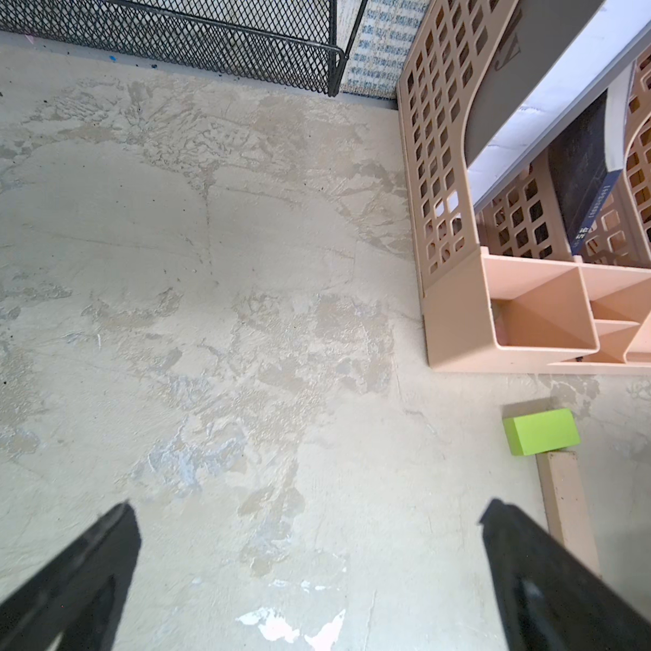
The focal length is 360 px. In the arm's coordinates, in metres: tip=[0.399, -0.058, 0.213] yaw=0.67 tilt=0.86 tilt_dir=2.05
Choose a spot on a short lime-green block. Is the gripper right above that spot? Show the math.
Short lime-green block: at (537, 432)
Going straight down, the gripper lands at: (267, 489)
Offset right in the image ≈ 0.226 m
Offset up in the image ≈ 0.039 m
Image right, in the arm's axes = (cos(yaw), sin(yaw)) = (cos(0.67), sin(0.67)) = (0.784, 0.621)
Image up, in the arm's axes = (-sin(yaw), cos(yaw)) = (-0.621, 0.784)
Move = offset right × image right + offset up × image up = 0.226 × (0.784, 0.621) + 0.039 × (-0.621, 0.784) = (0.153, 0.171) m
Target = tip + move = (0.399, -0.058) + (0.153, 0.171) = (0.552, 0.113) m
Length of the move = √(0.153² + 0.171²) = 0.229 m
Lined up (within 0.02 m)? 0.229 ≥ 0.02, so no
